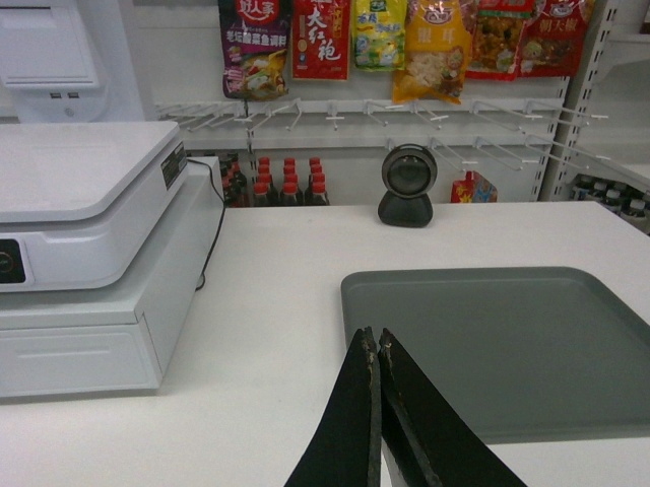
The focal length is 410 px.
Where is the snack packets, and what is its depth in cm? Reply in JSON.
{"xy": [322, 39], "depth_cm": 98.6}
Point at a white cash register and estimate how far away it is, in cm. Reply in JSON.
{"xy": [86, 238], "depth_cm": 32.0}
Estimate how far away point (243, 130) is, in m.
1.106
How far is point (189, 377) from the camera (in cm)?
41.4
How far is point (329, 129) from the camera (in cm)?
112.7
